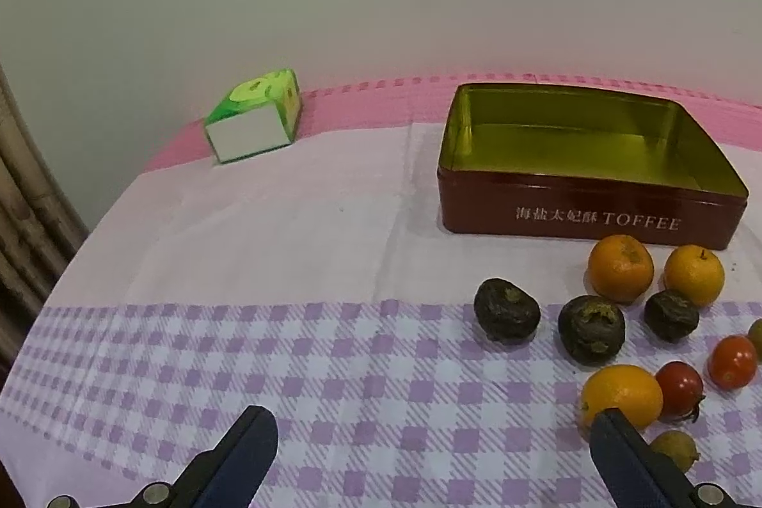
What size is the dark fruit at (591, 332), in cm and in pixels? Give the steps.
Physical size ~ 3.7 cm
Opposite edges: (591, 295), (591, 365)
Size in pixels = 365 - 295 = 70 px
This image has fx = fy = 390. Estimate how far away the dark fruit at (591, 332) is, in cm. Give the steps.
Depth = focal length * physical size / size in pixels = 390 * 3.7 / 70 = 20.6 cm
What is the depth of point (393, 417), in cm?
19.6
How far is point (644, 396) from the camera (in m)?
0.159
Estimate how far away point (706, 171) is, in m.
0.280
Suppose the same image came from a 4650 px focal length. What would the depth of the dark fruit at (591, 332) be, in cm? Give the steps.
Depth = focal length * physical size / size in pixels = 4650 * 3.7 / 70 = 245.8 cm
